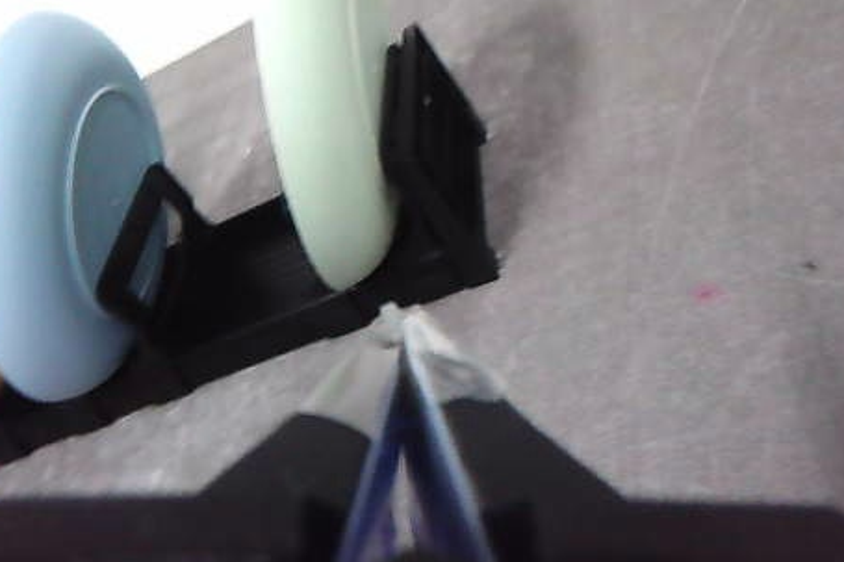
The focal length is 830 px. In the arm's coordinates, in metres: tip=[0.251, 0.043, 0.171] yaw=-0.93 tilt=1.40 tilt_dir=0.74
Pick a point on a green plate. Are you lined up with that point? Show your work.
Green plate: pixel (329, 65)
Where the gripper would land if it went straight down: below the picture
Offset right in the picture ~ -0.041 m
Offset up in the picture ~ 0.177 m
Picture right, in the arm's axes = (cos(yaw), sin(yaw)) = (cos(-0.93), sin(-0.93)) = (0.598, -0.802)
Picture up, in the arm's axes = (-sin(yaw), cos(yaw)) = (0.802, 0.598)
Move = offset right * picture right + offset up * picture up = -0.041 * (0.598, -0.802) + 0.177 * (0.802, 0.598) = (0.117, 0.139) m
New position = tip + move = (0.251, 0.043) + (0.117, 0.139) = (0.368, 0.182) m
Distance to move = sqrt(0.117**2 + 0.139**2) = 0.182 m
Lined up (within 0.02 m)? 0.182 >= 0.02, so no
